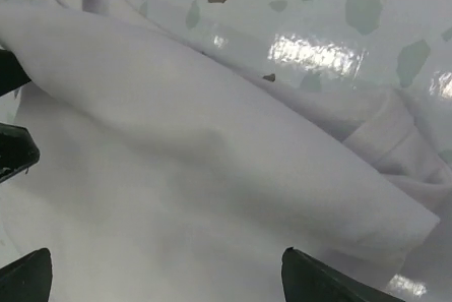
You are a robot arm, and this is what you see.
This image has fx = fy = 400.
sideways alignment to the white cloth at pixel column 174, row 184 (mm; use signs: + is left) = -4
